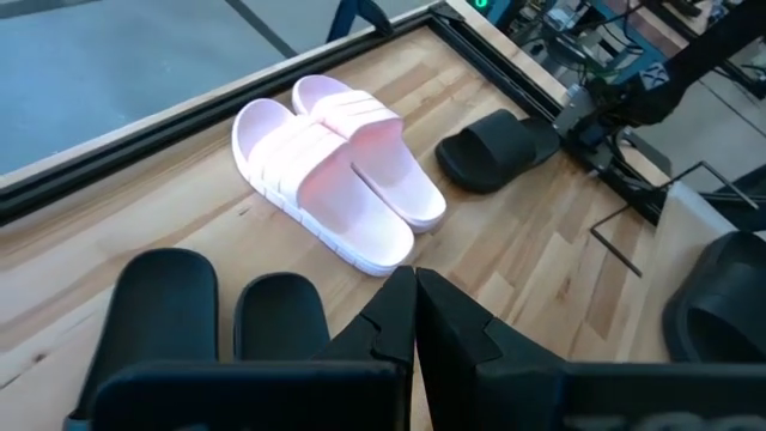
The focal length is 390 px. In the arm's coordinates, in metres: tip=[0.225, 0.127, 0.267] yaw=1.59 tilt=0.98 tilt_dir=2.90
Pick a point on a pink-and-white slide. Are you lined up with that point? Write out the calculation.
Pink-and-white slide: pixel (291, 153)
Spot straight below the gripper: (277, 409)
Offset right in the picture ≈ -0.030 m, after correcting for the viewing angle (in raw pixels, the point is right of the landing spot)
Offset up in the picture ≈ 0.231 m
Picture right, in the arm's axes = (cos(yaw), sin(yaw)) = (cos(1.59), sin(1.59)) = (-0.019, 1.000)
Picture up, in the arm's axes = (-sin(yaw), cos(yaw)) = (-1.000, -0.019)
Move = offset right · picture right + offset up · picture up = -0.030 · (-0.019, 1.000) + 0.231 · (-1.000, -0.019) = (-0.230, -0.034) m
New position = tip + move = (0.225, 0.127) + (-0.230, -0.034) = (-0.005, 0.093) m
Length of the move = √((-0.230)² + (-0.034)²) = 0.232 m
Lined up (within 0.02 m)? 0.232 ≥ 0.02, so no
